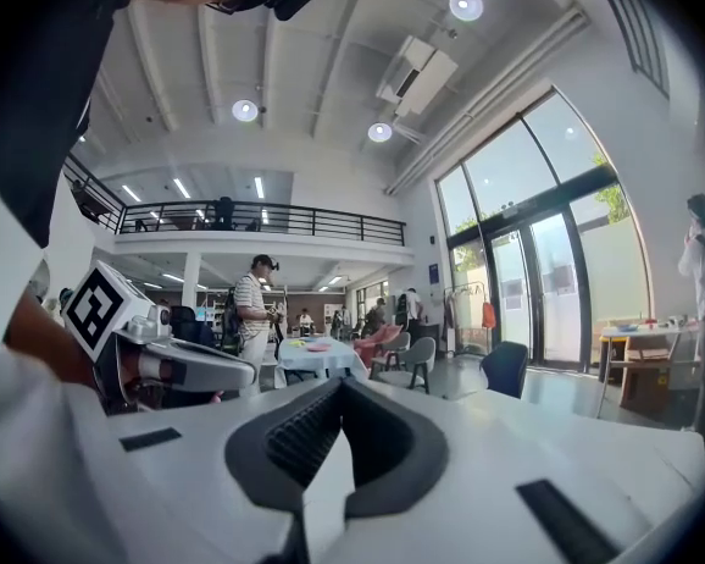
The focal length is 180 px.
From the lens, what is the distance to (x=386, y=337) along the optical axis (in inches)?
117.09

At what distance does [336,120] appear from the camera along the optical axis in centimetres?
417.8

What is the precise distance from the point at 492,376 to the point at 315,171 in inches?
232.68

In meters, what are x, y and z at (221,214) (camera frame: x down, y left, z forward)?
(-1.718, 3.251, 3.857)

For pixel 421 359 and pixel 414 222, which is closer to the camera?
pixel 421 359

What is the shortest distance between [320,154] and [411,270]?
4467mm

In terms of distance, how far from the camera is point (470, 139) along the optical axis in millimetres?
3144

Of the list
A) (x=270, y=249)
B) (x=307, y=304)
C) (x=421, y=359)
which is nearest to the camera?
(x=421, y=359)

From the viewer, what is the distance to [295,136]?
15.423 feet

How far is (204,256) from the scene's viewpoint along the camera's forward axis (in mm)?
3685

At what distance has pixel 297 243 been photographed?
378.8 centimetres

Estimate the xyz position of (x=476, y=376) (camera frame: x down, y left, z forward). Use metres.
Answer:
(1.530, -2.041, 2.500)

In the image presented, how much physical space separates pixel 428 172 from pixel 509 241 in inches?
112.25

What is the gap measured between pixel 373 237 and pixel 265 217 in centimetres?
296.1

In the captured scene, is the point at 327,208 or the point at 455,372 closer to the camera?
the point at 455,372

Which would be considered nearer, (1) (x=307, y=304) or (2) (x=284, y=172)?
(2) (x=284, y=172)

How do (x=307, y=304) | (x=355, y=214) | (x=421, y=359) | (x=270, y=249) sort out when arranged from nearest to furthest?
(x=421, y=359) < (x=270, y=249) < (x=355, y=214) < (x=307, y=304)

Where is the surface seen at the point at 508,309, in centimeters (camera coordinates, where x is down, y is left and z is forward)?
(48.6, -288.3, 282.9)

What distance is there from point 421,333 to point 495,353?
10.612ft

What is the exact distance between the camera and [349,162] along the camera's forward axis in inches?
207.89

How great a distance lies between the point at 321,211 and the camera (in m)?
4.567

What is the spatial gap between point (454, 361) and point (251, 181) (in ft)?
25.298

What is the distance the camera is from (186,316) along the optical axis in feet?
5.481
